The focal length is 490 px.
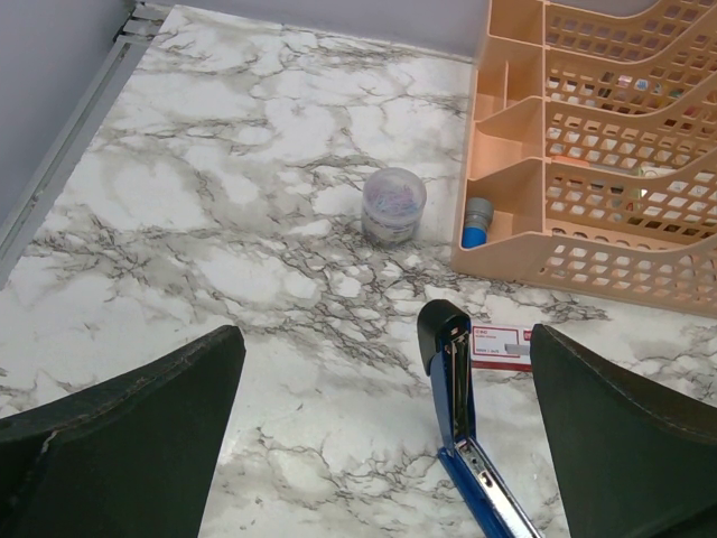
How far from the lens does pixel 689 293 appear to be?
1.398ft

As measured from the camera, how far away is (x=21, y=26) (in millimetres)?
511

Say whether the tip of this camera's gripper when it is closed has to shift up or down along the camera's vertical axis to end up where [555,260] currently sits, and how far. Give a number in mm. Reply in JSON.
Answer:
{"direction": "up", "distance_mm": 28}

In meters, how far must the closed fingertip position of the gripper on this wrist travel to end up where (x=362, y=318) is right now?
0.295

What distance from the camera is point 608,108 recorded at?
55.7cm

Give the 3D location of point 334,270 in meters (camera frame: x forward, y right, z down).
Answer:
(0.465, -0.021, 0.002)

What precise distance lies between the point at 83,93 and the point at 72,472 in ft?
2.070

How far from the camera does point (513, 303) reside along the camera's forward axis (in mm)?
455

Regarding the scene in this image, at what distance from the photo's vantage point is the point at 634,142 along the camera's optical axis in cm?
48.7

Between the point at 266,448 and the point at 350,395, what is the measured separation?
7.8 centimetres

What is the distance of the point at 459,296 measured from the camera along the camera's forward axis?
45.7cm

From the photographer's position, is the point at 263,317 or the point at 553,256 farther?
the point at 263,317

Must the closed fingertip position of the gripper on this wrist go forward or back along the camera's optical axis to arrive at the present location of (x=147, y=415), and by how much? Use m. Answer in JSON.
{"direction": "back", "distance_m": 0.052}

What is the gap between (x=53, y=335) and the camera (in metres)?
0.428

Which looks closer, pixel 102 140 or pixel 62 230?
pixel 62 230

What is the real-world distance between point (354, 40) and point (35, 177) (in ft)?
1.278

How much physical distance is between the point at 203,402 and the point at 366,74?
0.544 m

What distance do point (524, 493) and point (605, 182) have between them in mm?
287

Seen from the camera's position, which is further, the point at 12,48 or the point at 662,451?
the point at 12,48

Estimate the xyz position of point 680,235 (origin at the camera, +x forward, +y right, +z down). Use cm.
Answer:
(47.8, 34.1, -3.5)

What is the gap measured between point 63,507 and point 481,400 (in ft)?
1.234

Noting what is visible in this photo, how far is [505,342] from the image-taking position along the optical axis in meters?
0.419

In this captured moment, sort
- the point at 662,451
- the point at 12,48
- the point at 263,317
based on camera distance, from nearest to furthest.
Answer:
the point at 662,451
the point at 263,317
the point at 12,48

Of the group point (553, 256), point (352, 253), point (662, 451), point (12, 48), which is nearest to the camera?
point (662, 451)

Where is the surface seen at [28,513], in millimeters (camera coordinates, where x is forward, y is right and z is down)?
(69, -44, 33)

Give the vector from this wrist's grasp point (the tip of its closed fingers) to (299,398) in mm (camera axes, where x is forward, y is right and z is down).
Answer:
(259, -56, 87)

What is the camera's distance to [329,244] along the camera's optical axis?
0.478 meters
